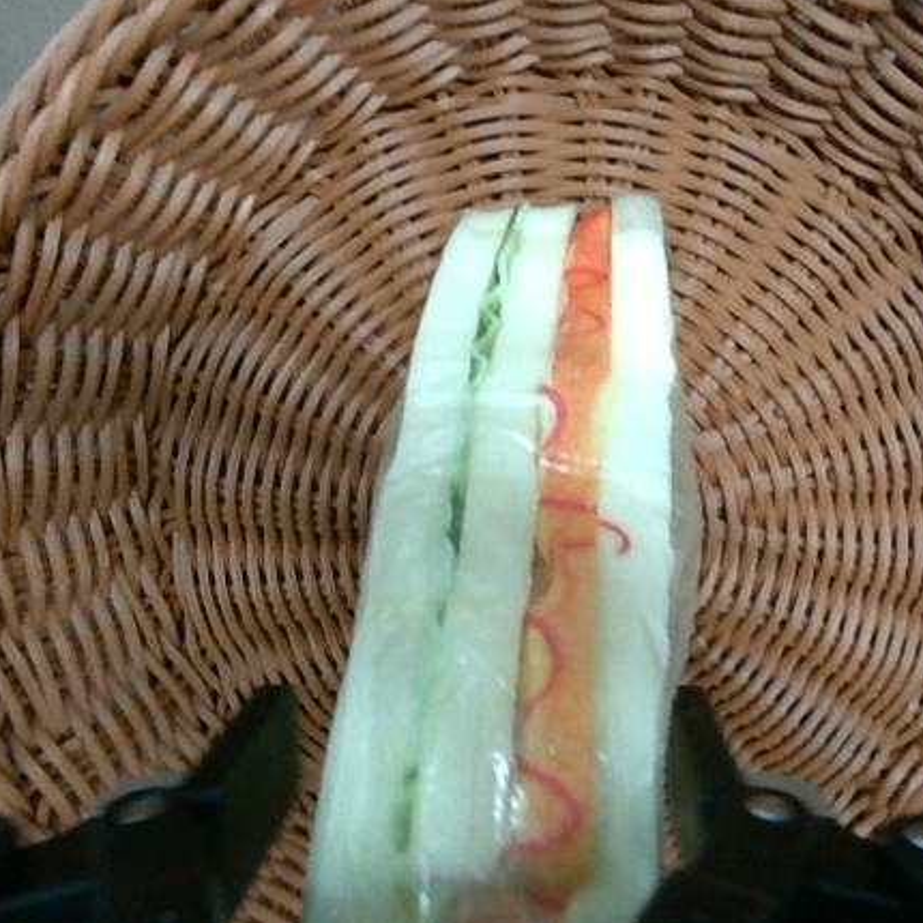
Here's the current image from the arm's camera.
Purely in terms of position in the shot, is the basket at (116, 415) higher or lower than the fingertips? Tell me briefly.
The basket at (116, 415) is higher in the shot.

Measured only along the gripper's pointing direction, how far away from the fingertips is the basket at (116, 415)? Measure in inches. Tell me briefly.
Looking down the gripper's axis, the fingertips are behind the basket at (116, 415) by 2.2in.

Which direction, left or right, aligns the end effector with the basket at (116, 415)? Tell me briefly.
Horizontally, the basket at (116, 415) is offset from the gripper to the left.

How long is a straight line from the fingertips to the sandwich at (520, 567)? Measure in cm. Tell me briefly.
The gap from the gripper tips to the sandwich at (520, 567) is around 4.8cm.

